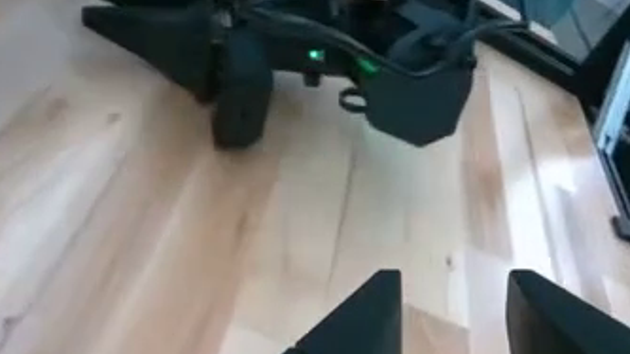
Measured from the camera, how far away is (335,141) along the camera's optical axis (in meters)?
0.434

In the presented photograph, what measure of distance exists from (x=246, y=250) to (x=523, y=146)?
336mm

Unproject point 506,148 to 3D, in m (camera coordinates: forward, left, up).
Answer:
(0.543, -0.175, 0.026)

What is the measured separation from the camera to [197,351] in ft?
0.895

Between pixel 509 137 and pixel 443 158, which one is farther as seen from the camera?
pixel 509 137

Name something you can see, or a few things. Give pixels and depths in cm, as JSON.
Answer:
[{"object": "pale wooden tabletop", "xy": [78, 228], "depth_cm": 29.5}]

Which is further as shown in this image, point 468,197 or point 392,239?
point 468,197

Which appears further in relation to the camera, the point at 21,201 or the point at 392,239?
the point at 392,239

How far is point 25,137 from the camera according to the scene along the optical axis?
0.321 meters

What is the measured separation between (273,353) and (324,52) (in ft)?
0.635

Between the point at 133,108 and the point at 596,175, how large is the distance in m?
0.452

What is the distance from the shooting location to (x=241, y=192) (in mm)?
357

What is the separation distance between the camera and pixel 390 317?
0.084 metres

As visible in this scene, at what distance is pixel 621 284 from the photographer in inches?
18.23

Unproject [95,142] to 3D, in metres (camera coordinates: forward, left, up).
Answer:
(0.337, 0.112, 0.017)

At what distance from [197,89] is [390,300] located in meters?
0.323

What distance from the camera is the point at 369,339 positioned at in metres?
0.076

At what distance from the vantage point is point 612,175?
0.617 meters
